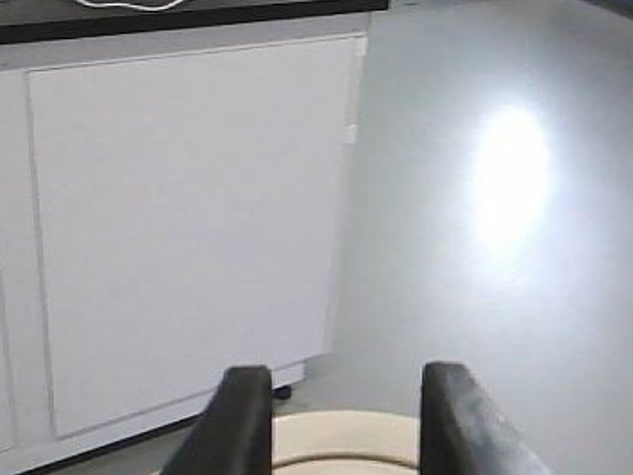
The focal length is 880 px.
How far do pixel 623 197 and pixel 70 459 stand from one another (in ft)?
5.602

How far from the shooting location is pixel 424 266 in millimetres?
2135

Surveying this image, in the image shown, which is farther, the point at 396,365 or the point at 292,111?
the point at 396,365

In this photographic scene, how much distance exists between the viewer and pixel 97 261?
132.7 centimetres

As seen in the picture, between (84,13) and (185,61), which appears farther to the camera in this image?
(185,61)

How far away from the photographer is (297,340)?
1.615m

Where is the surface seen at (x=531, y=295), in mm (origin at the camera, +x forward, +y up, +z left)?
(2053, -135, -501)

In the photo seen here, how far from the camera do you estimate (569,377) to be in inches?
70.92

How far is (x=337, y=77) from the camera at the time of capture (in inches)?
53.69

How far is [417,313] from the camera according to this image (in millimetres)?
1964

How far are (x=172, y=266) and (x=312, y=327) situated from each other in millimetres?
331

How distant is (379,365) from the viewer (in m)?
1.801

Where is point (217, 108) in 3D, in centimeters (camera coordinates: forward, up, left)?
(129.0, 19.0, 14.6)

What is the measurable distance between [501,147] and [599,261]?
686 mm

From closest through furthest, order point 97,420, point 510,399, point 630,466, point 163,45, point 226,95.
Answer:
point 163,45, point 226,95, point 97,420, point 630,466, point 510,399

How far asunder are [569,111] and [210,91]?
6.847 feet

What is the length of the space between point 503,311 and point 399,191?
0.594 meters

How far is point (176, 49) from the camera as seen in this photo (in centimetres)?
121.4

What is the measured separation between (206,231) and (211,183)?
8.6 centimetres

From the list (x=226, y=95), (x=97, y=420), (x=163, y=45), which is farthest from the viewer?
(x=97, y=420)

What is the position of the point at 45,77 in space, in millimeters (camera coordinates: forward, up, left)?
(1149, 208, 350)

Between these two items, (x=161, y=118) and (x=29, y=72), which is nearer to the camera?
(x=29, y=72)

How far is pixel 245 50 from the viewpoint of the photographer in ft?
4.152
